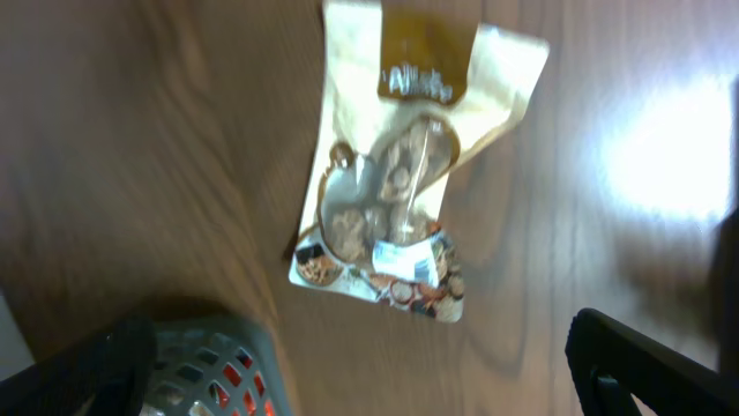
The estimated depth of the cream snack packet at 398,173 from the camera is 28.1 centimeters.
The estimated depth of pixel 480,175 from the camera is 29.6 centimeters.
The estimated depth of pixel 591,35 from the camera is 25.4 centimeters.
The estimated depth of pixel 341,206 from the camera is 31.1 centimeters.
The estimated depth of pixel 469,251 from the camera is 31.5 centimeters.
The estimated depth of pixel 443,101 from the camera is 25.4 centimeters.
